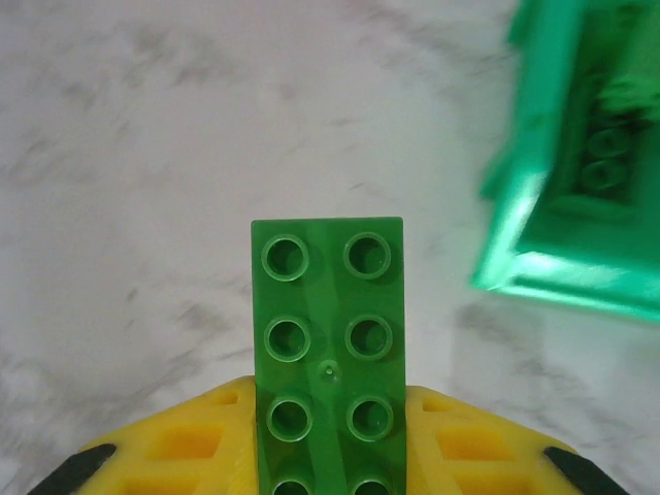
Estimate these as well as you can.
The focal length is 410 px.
[request] What distance is point (342, 194) from the camera at? Answer in centimetres. Say it as you would aloud.
[reply] Twenty-three centimetres.
[request] If I'm looking through this camera, how far away is point (165, 252)? Answer in centimetres. Say it as you would aloud.
[reply] Twenty-three centimetres.
[request] I'd like to know how much farther point (288, 95) is than point (179, 441) from where the camera is. Answer in centimetres. Say it as you would aloud.
[reply] Seventeen centimetres.
[request] Does point (164, 156) lie beyond 40 centimetres of the camera? Yes or no?
[reply] No.
[request] Estimate the distance from the camera to point (220, 113). Answer in centimetres. Say it as you would aloud.
[reply] Twenty-four centimetres.
[request] Work out how far point (459, 30) is from the camera's viewpoint. Answer in centimetres. Say it as you would aloud.
[reply] Twenty-three centimetres.
[request] Estimate the real-world distance between point (164, 156) and point (220, 113). Answer in centimetres. Say it as you would aloud.
[reply] Four centimetres.
